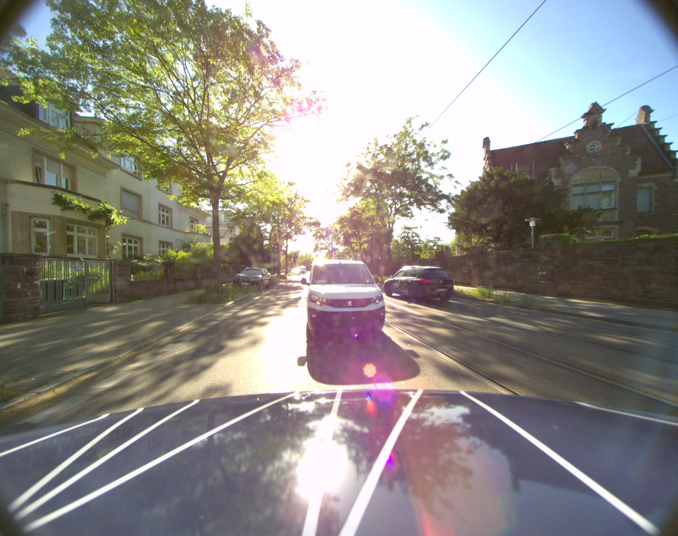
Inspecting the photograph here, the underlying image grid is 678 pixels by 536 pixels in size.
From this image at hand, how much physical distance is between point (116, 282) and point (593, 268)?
743 inches

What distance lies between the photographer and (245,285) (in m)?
15.9

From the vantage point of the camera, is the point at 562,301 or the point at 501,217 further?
the point at 501,217

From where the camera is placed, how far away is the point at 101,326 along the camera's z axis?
6.58m

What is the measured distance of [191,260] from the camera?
54.7 feet

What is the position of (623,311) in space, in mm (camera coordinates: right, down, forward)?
(9482, 1372, 7976)

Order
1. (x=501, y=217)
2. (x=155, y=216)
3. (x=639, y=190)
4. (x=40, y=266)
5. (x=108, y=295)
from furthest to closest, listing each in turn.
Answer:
1. (x=639, y=190)
2. (x=155, y=216)
3. (x=501, y=217)
4. (x=108, y=295)
5. (x=40, y=266)

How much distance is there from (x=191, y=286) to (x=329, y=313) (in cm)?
1420

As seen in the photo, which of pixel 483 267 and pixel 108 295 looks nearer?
pixel 108 295

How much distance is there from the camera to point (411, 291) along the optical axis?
424 inches

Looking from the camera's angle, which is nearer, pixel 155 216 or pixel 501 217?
pixel 501 217

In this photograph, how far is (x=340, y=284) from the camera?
23.1 ft

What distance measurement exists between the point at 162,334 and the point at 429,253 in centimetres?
7527

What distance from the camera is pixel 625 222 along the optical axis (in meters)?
23.5

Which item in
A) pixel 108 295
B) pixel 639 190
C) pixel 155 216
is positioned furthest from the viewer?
pixel 639 190

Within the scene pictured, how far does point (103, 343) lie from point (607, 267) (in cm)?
1568

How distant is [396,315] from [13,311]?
10670 mm

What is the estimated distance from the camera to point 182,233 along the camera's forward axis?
932 inches

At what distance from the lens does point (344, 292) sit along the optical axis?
5593mm

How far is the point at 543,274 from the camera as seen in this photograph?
11.1m

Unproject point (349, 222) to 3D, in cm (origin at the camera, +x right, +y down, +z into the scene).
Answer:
(127, -704, 3497)

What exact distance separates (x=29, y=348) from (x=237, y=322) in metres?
4.13

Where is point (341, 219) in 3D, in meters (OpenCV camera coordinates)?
(0.11, -6.91, 32.21)
